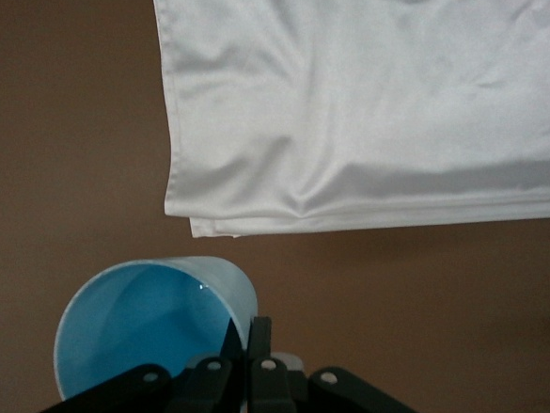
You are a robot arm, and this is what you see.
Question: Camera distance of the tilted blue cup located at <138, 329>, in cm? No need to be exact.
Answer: 18

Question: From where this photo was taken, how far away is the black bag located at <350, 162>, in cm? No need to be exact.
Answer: no black bag visible

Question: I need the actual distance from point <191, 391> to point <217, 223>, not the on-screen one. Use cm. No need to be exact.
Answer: 28

